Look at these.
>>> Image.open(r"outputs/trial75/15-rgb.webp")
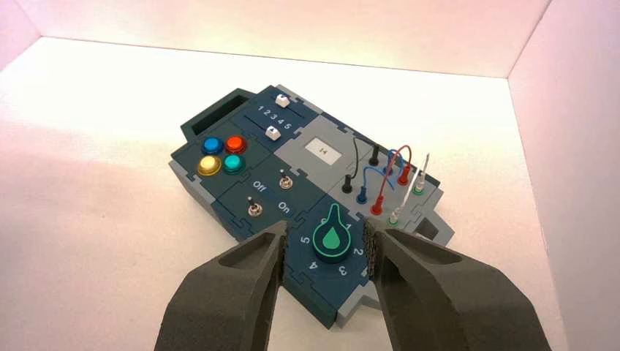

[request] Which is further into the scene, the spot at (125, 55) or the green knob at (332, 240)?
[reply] The spot at (125, 55).
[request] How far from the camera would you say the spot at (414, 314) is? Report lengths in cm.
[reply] 10.4 centimetres.
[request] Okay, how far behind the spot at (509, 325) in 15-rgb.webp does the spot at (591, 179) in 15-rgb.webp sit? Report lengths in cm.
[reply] 30.7 centimetres.
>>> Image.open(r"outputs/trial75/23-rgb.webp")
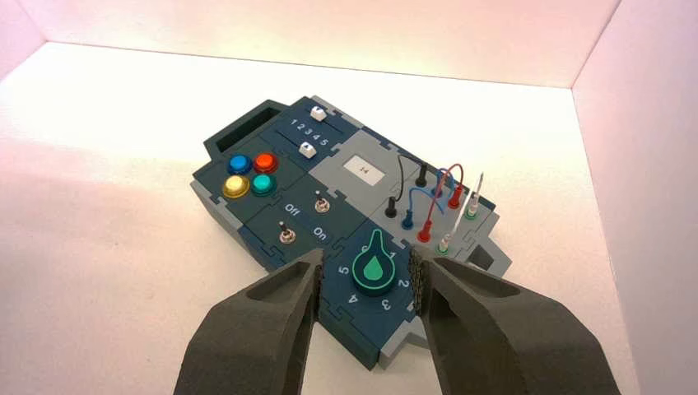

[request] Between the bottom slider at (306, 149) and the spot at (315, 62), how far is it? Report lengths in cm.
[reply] 34.1 centimetres.
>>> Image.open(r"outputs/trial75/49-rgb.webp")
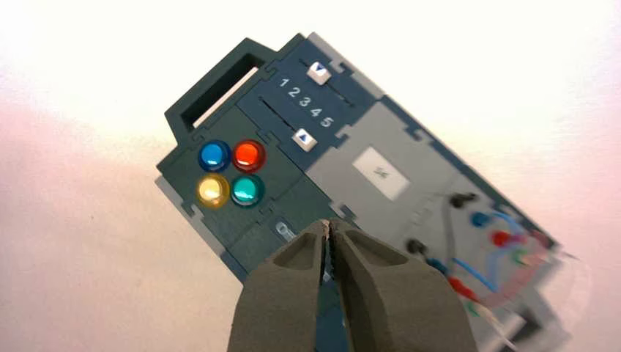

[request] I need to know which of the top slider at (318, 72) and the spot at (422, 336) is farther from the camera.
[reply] The top slider at (318, 72).
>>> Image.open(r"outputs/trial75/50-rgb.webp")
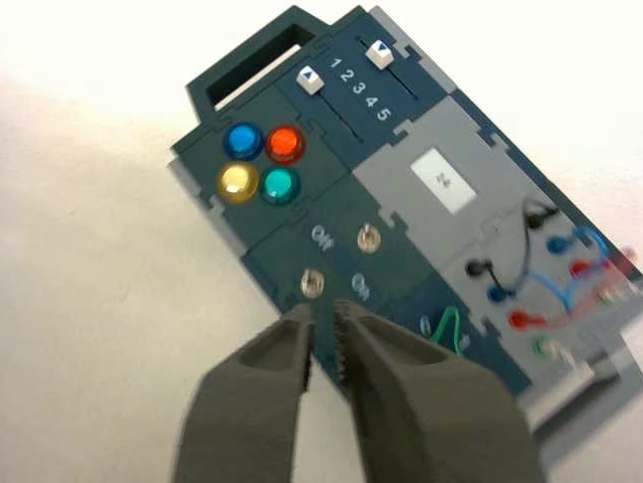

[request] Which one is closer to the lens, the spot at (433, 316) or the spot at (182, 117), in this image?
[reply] The spot at (433, 316).
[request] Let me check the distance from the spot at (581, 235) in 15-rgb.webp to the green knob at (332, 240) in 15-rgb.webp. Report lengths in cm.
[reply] 31.1 centimetres.
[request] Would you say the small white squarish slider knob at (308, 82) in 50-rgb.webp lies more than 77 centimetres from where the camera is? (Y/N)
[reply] N.
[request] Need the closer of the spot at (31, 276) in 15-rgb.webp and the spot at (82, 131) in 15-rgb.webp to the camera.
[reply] The spot at (31, 276) in 15-rgb.webp.
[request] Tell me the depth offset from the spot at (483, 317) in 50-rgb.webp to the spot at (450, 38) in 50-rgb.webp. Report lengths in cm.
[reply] 13.5 centimetres.
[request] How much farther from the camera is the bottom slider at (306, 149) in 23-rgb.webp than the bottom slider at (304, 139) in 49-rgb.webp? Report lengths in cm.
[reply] 15.8 centimetres.
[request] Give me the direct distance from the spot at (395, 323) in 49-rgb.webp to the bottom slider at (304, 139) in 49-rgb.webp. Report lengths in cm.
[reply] 22.6 centimetres.
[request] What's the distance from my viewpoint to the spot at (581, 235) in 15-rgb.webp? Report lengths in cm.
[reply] 38.0 centimetres.
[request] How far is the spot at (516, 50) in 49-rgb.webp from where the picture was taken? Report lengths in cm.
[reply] 38.7 centimetres.
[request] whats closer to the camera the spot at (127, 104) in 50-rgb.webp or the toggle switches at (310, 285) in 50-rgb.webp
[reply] The toggle switches at (310, 285) in 50-rgb.webp.
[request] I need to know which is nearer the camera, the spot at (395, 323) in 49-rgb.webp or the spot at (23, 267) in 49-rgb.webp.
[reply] The spot at (395, 323) in 49-rgb.webp.
